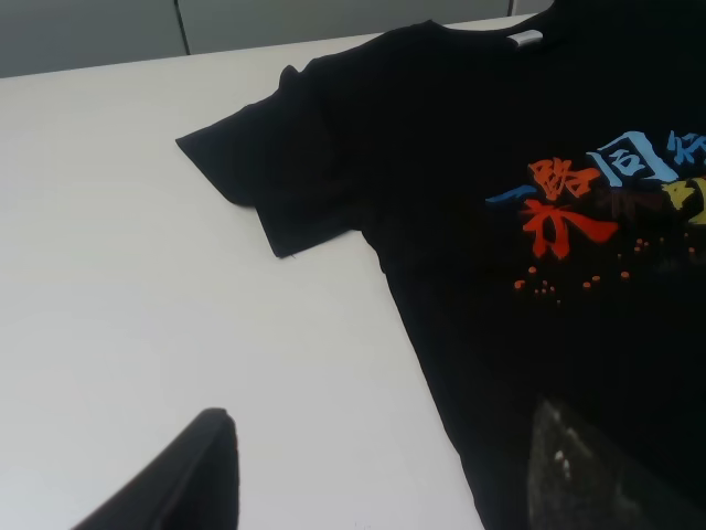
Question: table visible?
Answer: Yes

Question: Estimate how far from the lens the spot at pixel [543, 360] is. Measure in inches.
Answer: Around 17.0 inches

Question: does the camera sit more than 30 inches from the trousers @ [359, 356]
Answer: I can't spot any trousers.

